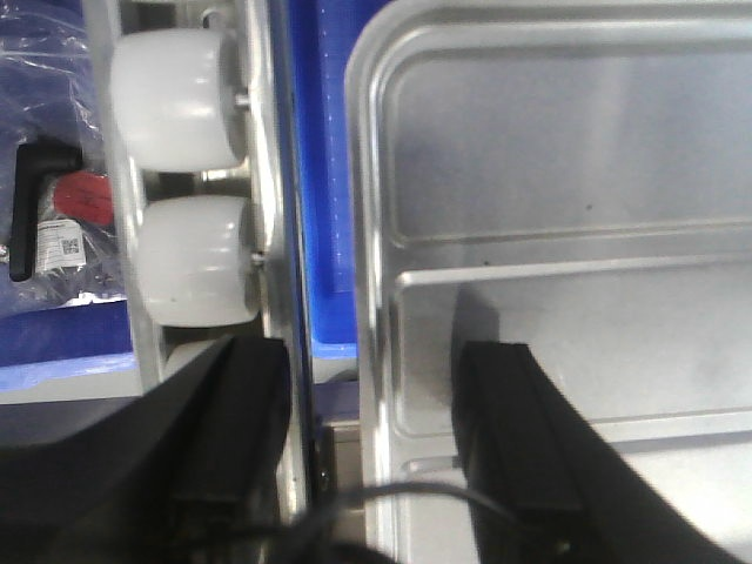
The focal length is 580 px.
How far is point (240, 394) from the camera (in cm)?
9.7
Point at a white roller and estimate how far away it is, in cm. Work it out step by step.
Location: (173, 76)
Edge pixels: (170, 29), (181, 171)
Span in pixels = sqrt((181 - 170)**2 + (171 - 29)**2) = 142 px
Actual span ~ 3.1 cm
Distance = focal length * actual span / span in pixels = 580 * 3.1 / 142 = 12.7 cm
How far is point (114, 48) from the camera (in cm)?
12.8
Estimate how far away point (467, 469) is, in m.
0.103
